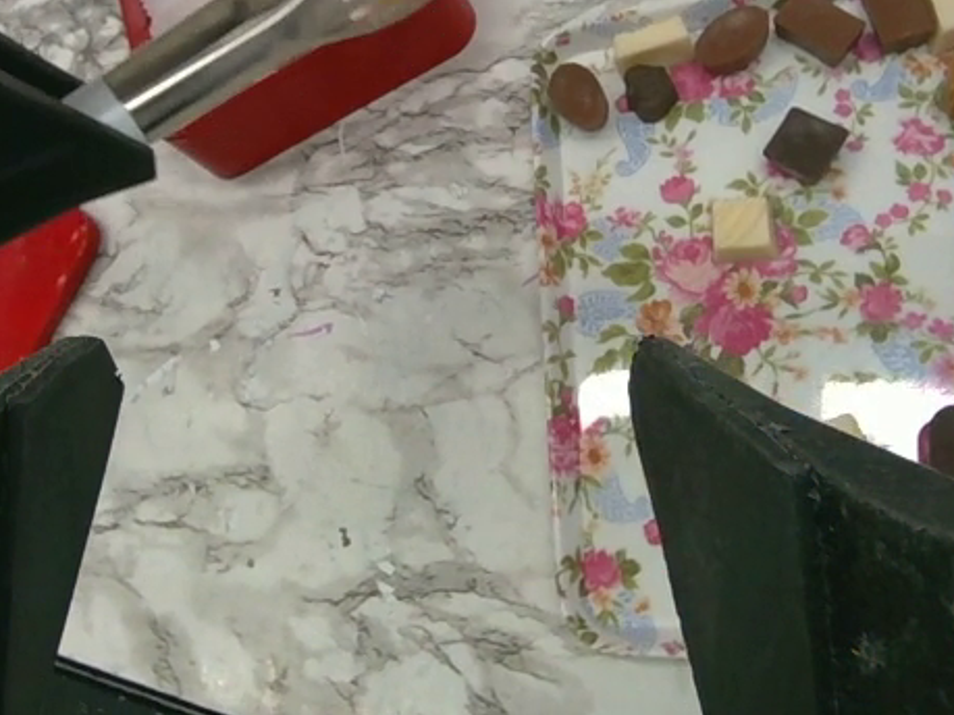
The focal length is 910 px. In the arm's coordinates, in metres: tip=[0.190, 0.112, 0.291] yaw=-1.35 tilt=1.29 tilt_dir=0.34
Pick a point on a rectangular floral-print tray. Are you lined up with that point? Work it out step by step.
Rectangular floral-print tray: pixel (869, 329)
Spot straight below the gripper: (644, 516)
Offset right in the image ≈ 0.100 m
Offset up in the image ≈ 0.069 m
Image right, in the arm's axes = (cos(yaw), sin(yaw)) = (cos(-1.35), sin(-1.35)) = (0.219, -0.976)
Image up, in the arm's axes = (-sin(yaw), cos(yaw)) = (0.976, 0.219)
Move = offset right × image right + offset up × image up = 0.100 × (0.219, -0.976) + 0.069 × (0.976, 0.219) = (0.089, -0.082) m
Goal = tip + move = (0.190, 0.112) + (0.089, -0.082) = (0.279, 0.030) m
Length of the move = √(0.089² + (-0.082)²) = 0.121 m
Lined up (within 0.02 m)? 0.121 ≥ 0.02, so no
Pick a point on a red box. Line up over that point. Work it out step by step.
Red box: pixel (306, 96)
Spot straight below the gripper: (644, 516)
Offset right in the image ≈ -0.150 m
Offset up in the image ≈ 0.223 m
Image right, in the arm's axes = (cos(yaw), sin(yaw)) = (cos(-1.35), sin(-1.35)) = (0.219, -0.976)
Image up, in the arm's axes = (-sin(yaw), cos(yaw)) = (0.976, 0.219)
Move = offset right × image right + offset up × image up = -0.150 × (0.219, -0.976) + 0.223 × (0.976, 0.219) = (0.185, 0.195) m
Goal = tip + move = (0.190, 0.112) + (0.185, 0.195) = (0.375, 0.307) m
Length of the move = √(0.185² + 0.195²) = 0.269 m
Already lined up (within 0.02 m)? 0.269 ≥ 0.02, so no
